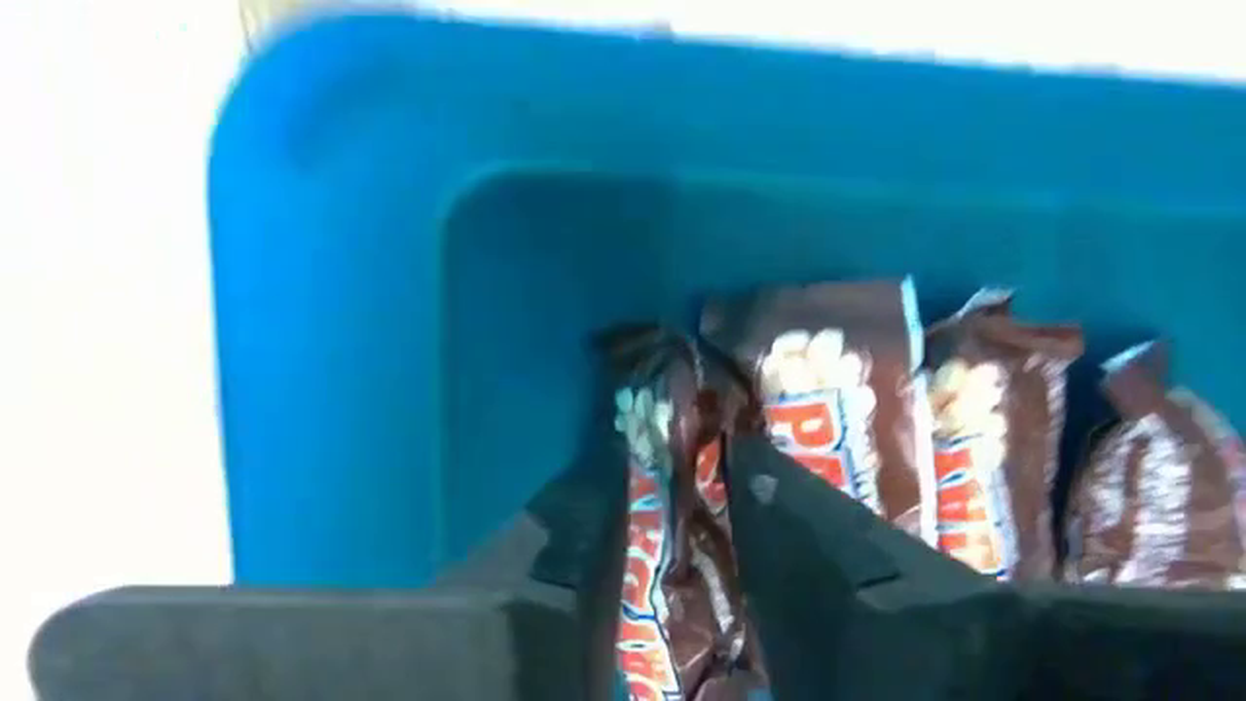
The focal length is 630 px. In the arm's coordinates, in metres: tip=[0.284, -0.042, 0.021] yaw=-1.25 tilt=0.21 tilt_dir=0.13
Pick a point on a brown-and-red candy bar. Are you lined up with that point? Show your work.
Brown-and-red candy bar: pixel (664, 439)
Spot straight below the gripper: (682, 459)
Offset right in the picture ~ -0.004 m
Offset up in the picture ~ 0.004 m
Picture right, in the arm's axes = (cos(yaw), sin(yaw)) = (cos(-1.25), sin(-1.25)) = (0.315, -0.949)
Picture up, in the arm's axes = (-sin(yaw), cos(yaw)) = (0.949, 0.315)
Move = offset right * picture right + offset up * picture up = -0.004 * (0.315, -0.949) + 0.004 * (0.949, 0.315) = (0.003, 0.005) m
Goal = tip + move = (0.284, -0.042) + (0.003, 0.005) = (0.287, -0.037) m
Distance to move = sqrt(0.003**2 + 0.005**2) = 0.006 m
Lined up (within 0.02 m)? 0.006 < 0.02, so yes
